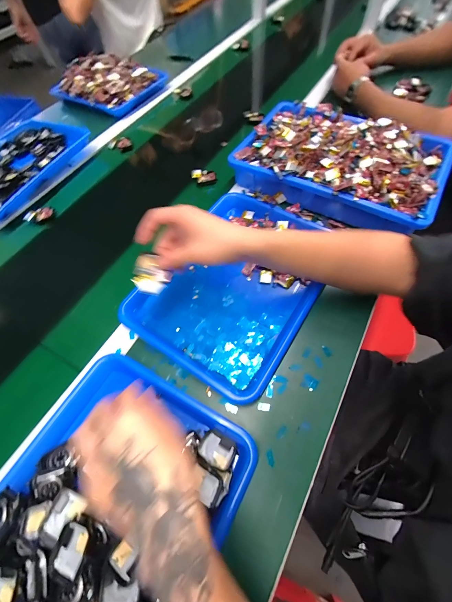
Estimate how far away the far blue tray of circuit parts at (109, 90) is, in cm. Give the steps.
Endpoints: (50, 92), (167, 76)
Real size ≈ 37.4 cm
Size in pixels = sqrt((167 - 50)^2 + (92 - 76)^2) = 118 px
Focal length ≈ 250 px
Depth = focal length * real size / size in pixels = 250 * 37.4 / 118 = 79.2 cm
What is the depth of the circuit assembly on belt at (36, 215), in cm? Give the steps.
Endpoints: (23, 220), (54, 211)
Real size ≈ 7.1 cm
Size in pixels = sqrt((54 - 23)^2 + (220 - 211)^2) = 32 px
Depth = focal length * real size / size in pixels = 250 * 7.1 / 32 = 55.5 cm
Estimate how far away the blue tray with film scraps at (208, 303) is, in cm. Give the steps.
Endpoints: (290, 214), (181, 367)
Real size ≈ 30.8 cm
Size in pixels = sqrt((290 - 181)^2 + (367 - 214)^2) = 188 px
Depth = focal length * real size / size in pixels = 250 * 30.8 / 188 = 41.0 cm
